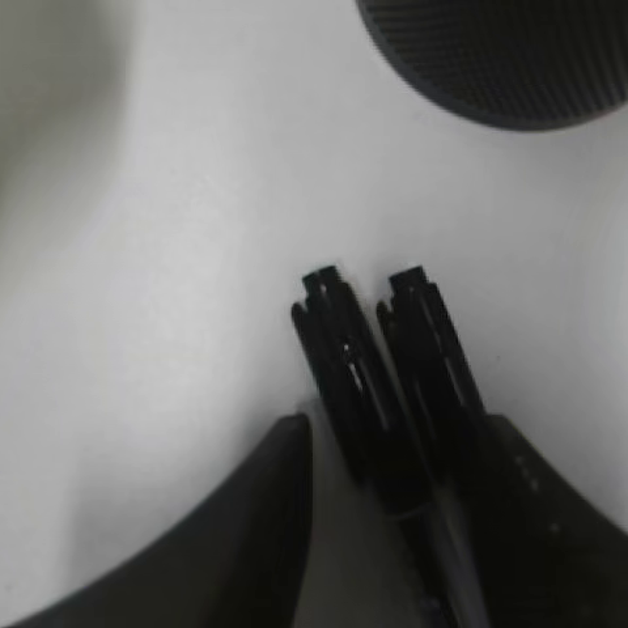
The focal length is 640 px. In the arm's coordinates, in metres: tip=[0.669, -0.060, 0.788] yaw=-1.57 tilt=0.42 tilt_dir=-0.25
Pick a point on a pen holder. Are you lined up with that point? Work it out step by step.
Pen holder: pixel (560, 52)
Spot straight below the gripper: (391, 480)
Error right in the image ≈ 0.024 m
Error up in the image ≈ 0.072 m
Image right, in the arm's axes = (cos(yaw), sin(yaw)) = (cos(-1.57), sin(-1.57)) = (0.001, -1.000)
Image up, in the arm's axes = (-sin(yaw), cos(yaw)) = (1.000, 0.001)
Move = error right × image right + error up × image up = 0.024 × (0.001, -1.000) + 0.072 × (1.000, 0.001) = (0.072, -0.024) m
New position = tip + move = (0.669, -0.060) + (0.072, -0.024) = (0.741, -0.084) m
Length of the move = √(0.072² + (-0.024)²) = 0.076 m
Lined up (within 0.02 m)? 0.076 ≥ 0.02, so no
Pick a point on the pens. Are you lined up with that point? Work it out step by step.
Pens: pixel (351, 380)
Spot straight below the gripper: (391, 480)
Error right in the image ≈ -0.007 m
Error up in the image ≈ 0.018 m
Image right, in the arm's axes = (cos(yaw), sin(yaw)) = (cos(-1.57), sin(-1.57)) = (0.001, -1.000)
Image up, in the arm's axes = (-sin(yaw), cos(yaw)) = (1.000, 0.001)
Move = error right × image right + error up × image up = -0.007 × (0.001, -1.000) + 0.018 × (1.000, 0.001) = (0.018, 0.007) m
New position = tip + move = (0.669, -0.060) + (0.018, 0.007) = (0.687, -0.053) m
Length of the move = √(0.018² + 0.007²) = 0.019 m
Lined up (within 0.02 m)? 0.019 < 0.02, so yes
